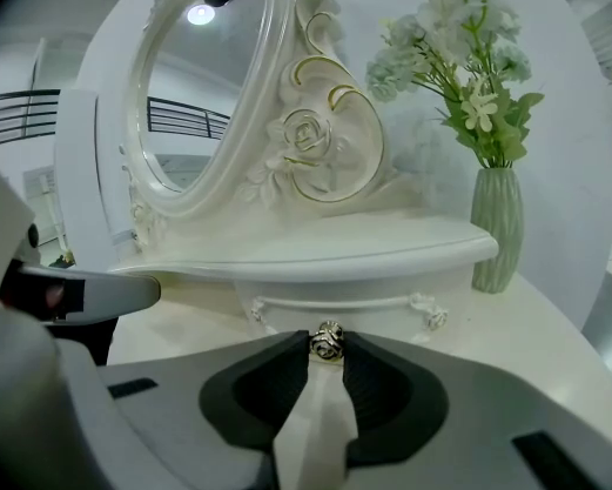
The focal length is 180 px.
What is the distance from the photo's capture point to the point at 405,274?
70 millimetres

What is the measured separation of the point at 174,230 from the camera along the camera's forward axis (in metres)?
0.352

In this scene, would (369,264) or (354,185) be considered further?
(354,185)

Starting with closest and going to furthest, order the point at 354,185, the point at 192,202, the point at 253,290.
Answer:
the point at 253,290 < the point at 354,185 < the point at 192,202

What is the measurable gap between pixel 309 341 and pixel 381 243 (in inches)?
2.79

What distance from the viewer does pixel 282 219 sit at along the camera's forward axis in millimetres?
241

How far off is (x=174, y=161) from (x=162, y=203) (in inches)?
182.75

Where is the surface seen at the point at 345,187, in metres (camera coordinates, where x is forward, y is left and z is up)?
(0.193, -0.045, 0.066)

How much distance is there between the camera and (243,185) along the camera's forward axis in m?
0.249

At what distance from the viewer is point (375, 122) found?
0.505 ft

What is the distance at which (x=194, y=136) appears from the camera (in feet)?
11.927

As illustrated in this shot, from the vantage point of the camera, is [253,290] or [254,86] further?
[254,86]

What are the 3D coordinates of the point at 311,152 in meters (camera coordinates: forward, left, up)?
(0.176, -0.005, 0.099)

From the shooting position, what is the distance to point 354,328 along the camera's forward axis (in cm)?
10.6

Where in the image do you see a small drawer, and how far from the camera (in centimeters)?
(350, 310), 10.4 centimeters

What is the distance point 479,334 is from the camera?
0.096m

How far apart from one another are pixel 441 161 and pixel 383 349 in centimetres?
24.5

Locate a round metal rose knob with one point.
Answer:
[327,336]

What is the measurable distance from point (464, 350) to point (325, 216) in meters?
0.193
